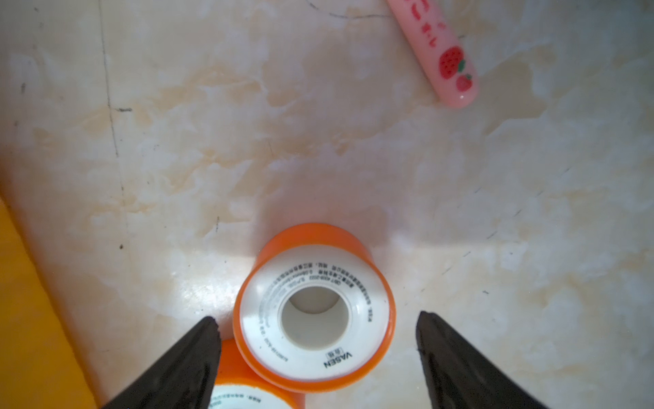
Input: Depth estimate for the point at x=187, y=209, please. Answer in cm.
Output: 11.6
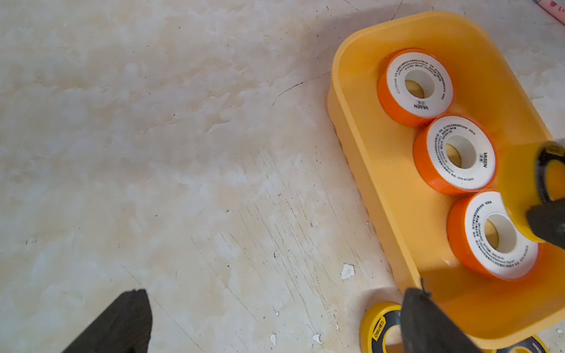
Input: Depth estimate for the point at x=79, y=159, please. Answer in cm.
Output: 29.7
